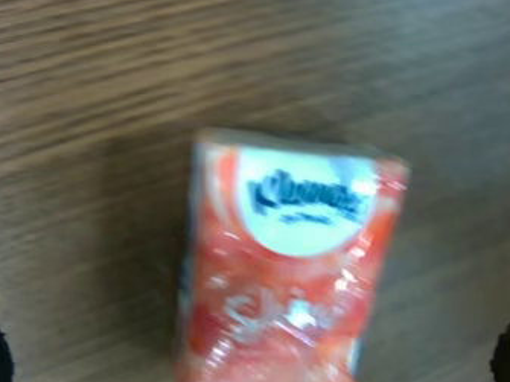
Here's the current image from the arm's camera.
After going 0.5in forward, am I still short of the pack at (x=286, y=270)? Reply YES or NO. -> YES
